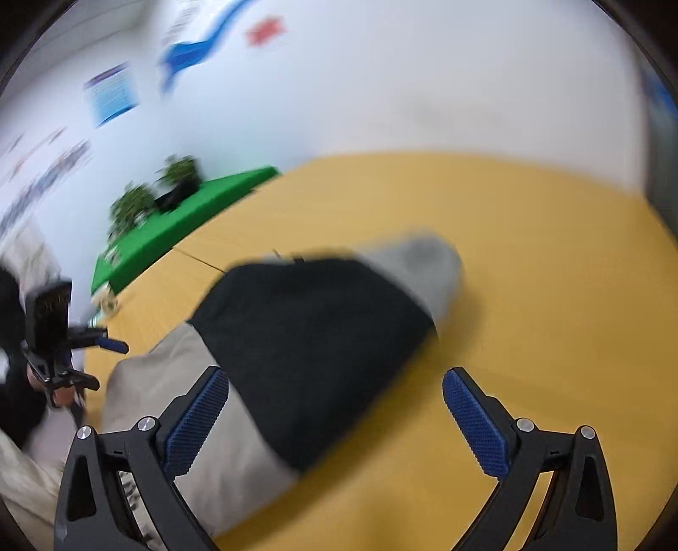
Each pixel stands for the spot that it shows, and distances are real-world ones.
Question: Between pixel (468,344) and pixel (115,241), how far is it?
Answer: 228.4 cm

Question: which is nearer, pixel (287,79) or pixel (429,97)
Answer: pixel (429,97)

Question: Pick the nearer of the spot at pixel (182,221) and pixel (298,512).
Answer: pixel (298,512)

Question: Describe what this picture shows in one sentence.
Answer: A gripper with two blue-padded fingers is held over a yellow table with a crumpled grey and black piece of fabric on it, while another gripper, potted plants and a white wall with decorations appear in the background.

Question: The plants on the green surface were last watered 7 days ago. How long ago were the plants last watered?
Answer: 7 days ago

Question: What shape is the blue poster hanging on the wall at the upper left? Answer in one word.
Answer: Rectangular

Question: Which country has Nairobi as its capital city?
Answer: Kenya

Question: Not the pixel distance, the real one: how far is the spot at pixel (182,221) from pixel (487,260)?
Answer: 127.9 cm

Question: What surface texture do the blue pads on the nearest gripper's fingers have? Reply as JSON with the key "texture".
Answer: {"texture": "ridged"}

